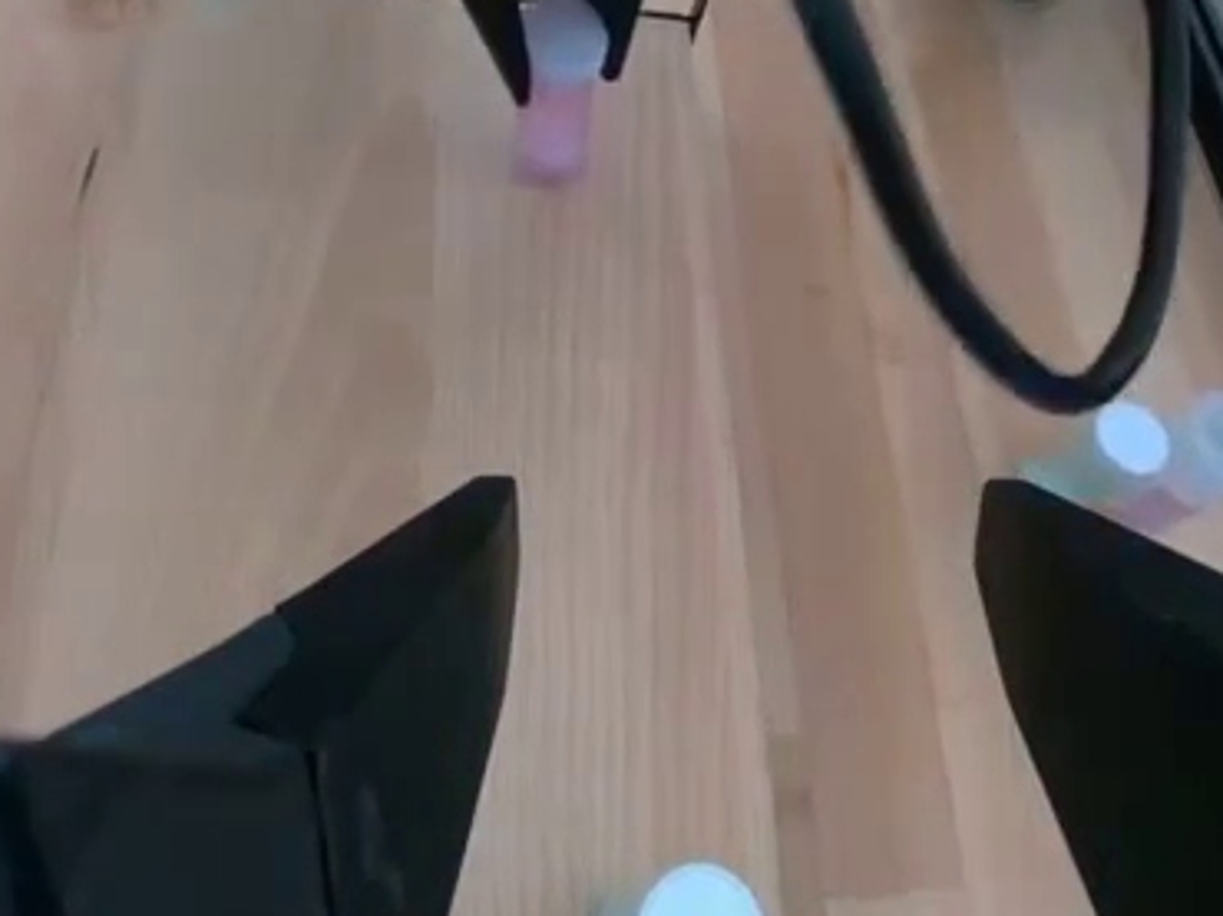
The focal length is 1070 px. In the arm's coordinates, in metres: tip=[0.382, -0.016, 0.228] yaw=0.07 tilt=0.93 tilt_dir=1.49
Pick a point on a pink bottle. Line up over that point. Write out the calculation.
Pink bottle: at (550, 110)
Where the gripper would land: (534, 816)
Error right in the image ≈ -0.012 m
Error up in the image ≈ 0.203 m
Image right, in the arm's axes = (cos(yaw), sin(yaw)) = (cos(0.07), sin(0.07)) = (0.998, 0.070)
Image up, in the arm's axes = (-sin(yaw), cos(yaw)) = (-0.070, 0.998)
Move = error right × image right + error up × image up = -0.012 × (0.998, 0.070) + 0.203 × (-0.070, 0.998) = (-0.026, 0.202) m
New position = tip + move = (0.382, -0.016) + (-0.026, 0.202) = (0.356, 0.186) m
Length of the move = √((-0.026)² + 0.202²) = 0.204 m
Lined up to begin with (within 0.02 m)? 0.204 ≥ 0.02, so no
